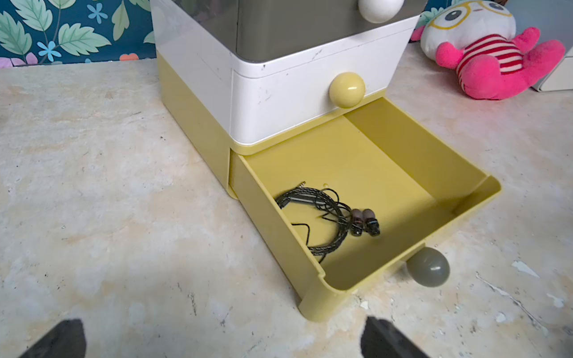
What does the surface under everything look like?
pale, worn and scuffed
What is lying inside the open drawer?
black wired earphones
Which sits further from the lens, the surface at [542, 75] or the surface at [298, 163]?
Looks like the surface at [542, 75].
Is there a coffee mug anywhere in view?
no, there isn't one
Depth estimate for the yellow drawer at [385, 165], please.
Estimated at 37.2 cm.
